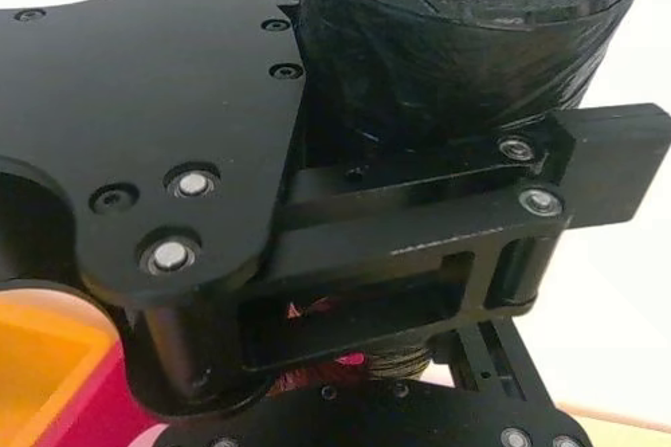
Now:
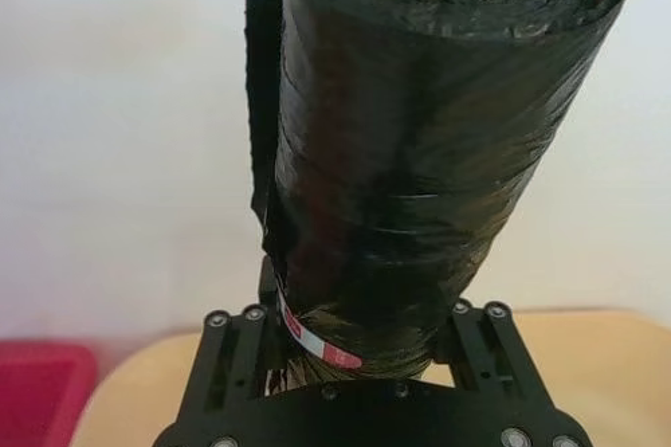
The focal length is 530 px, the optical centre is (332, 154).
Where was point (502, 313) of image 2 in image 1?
on the gripper
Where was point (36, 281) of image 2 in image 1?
hidden
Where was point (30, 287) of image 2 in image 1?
hidden
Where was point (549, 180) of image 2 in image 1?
out of view
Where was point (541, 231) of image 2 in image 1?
out of view
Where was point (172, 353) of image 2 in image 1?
hidden
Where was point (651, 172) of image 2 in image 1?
out of view
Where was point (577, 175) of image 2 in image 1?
out of view
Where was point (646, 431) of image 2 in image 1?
out of view
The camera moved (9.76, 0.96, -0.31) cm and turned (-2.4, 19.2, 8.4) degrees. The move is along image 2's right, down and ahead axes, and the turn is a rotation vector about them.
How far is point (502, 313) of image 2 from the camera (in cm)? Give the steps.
In image 1: it moves with the camera, so can't triangulate
Depth ≈ 14.6 cm
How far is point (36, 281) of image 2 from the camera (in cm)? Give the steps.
In image 1: hidden, so can't triangulate
Depth ≈ 29.5 cm
